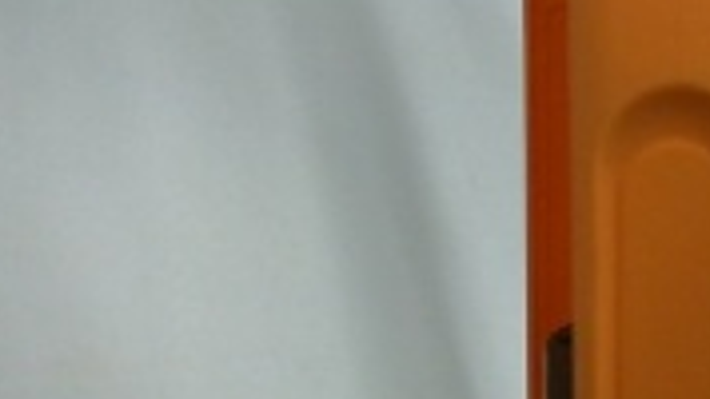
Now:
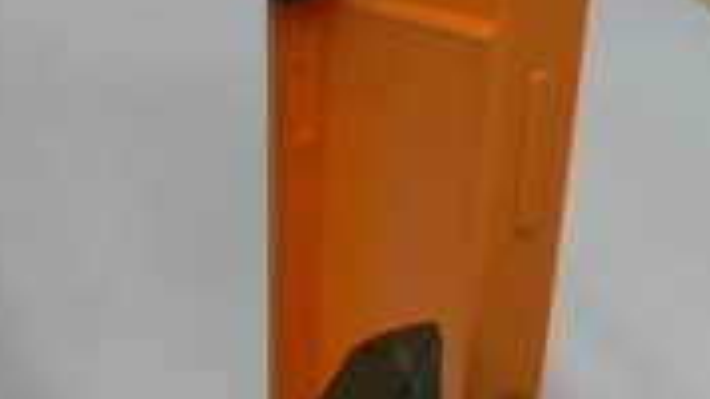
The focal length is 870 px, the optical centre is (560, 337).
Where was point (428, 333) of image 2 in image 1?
moved
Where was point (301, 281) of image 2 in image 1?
moved
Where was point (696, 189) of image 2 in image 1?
out of view
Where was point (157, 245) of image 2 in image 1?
out of view
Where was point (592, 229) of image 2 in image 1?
hidden
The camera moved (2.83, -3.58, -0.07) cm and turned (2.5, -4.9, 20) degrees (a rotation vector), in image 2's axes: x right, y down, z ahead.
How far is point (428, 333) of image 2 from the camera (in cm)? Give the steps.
In image 1: it moved, so can't triangulate
Estimated depth ≈ 11.1 cm
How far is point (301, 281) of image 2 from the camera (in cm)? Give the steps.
In image 1: it moved, so can't triangulate
Estimated depth ≈ 16.3 cm
